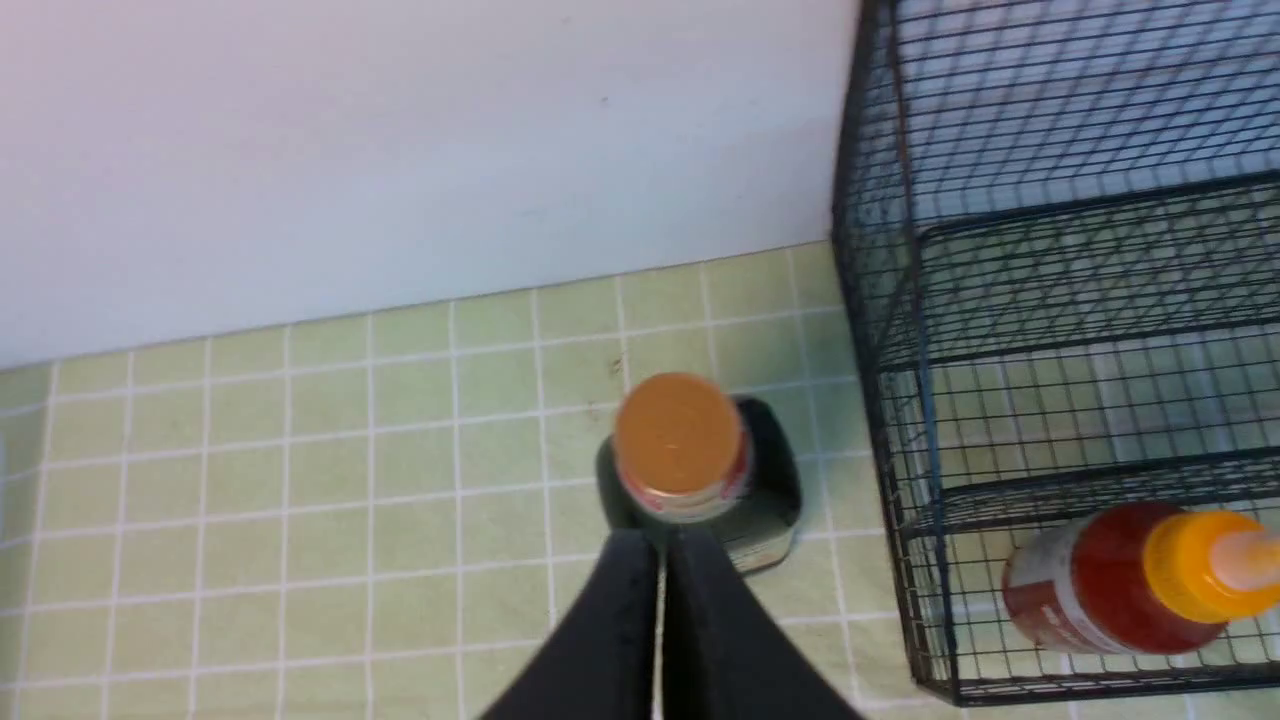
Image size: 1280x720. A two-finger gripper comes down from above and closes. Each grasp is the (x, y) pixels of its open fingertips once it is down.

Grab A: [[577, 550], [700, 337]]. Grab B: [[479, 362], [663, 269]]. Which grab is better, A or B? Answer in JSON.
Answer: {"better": "A", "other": "misses"}

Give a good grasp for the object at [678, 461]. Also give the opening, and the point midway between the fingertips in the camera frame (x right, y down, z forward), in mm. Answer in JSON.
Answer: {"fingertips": [[655, 345], [726, 582]], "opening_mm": 72, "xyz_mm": [13, 25, 257]}

